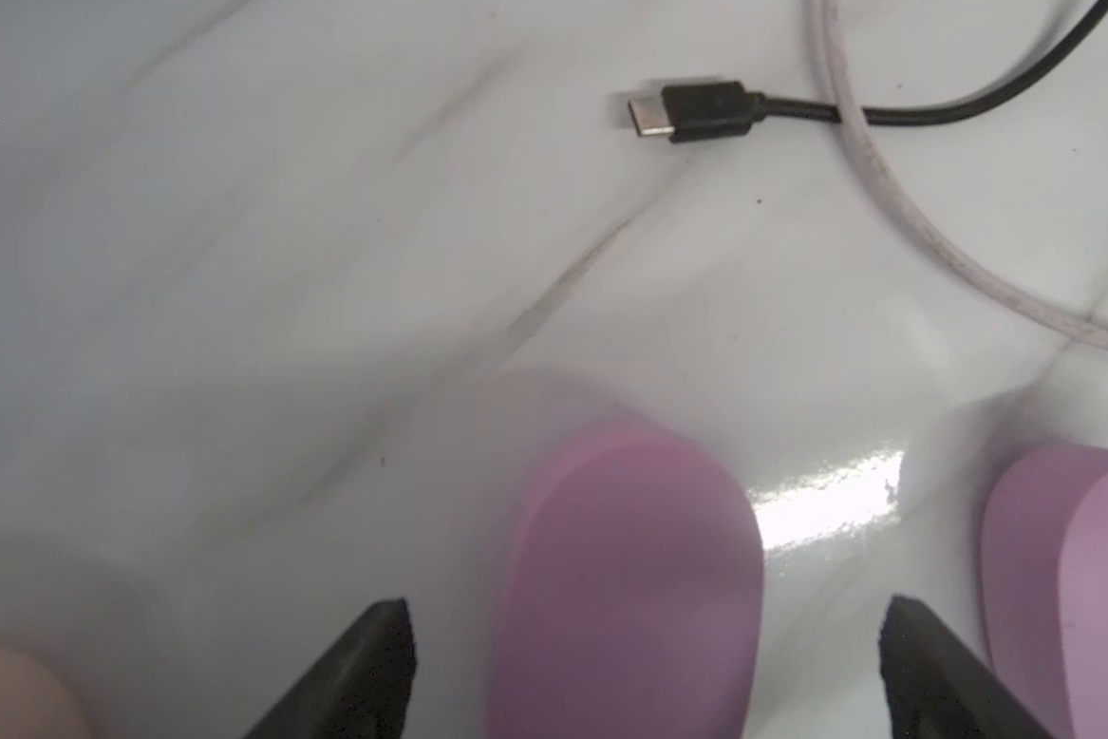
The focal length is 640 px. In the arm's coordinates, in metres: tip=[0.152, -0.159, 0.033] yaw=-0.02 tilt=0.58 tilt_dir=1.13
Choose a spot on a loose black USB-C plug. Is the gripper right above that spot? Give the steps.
Loose black USB-C plug: at (683, 112)
Spot straight below the gripper: (650, 640)
Error right in the picture ≈ 0.011 m
Error up in the picture ≈ 0.080 m
Picture right, in the arm's axes = (cos(yaw), sin(yaw)) = (cos(-0.02), sin(-0.02)) = (1.000, -0.020)
Picture up, in the arm's axes = (-sin(yaw), cos(yaw)) = (0.020, 1.000)
Move = error right · picture right + error up · picture up = 0.011 · (1.000, -0.020) + 0.080 · (0.020, 1.000) = (0.013, 0.080) m
Target = tip + move = (0.152, -0.159) + (0.013, 0.080) = (0.165, -0.079) m
Distance to move = √(0.013² + 0.080²) = 0.081 m
Lined up (within 0.02 m)? 0.081 ≥ 0.02, so no
